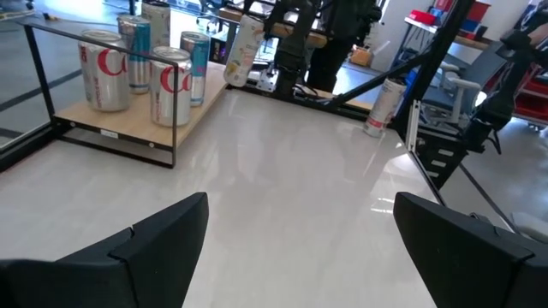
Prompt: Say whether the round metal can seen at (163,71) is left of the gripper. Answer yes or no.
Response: Yes

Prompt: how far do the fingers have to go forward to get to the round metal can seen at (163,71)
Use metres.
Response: 0.344 metres

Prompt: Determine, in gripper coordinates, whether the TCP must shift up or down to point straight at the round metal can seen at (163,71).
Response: Up

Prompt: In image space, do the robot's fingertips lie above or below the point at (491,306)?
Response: Above

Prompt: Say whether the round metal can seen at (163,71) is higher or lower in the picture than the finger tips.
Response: Higher

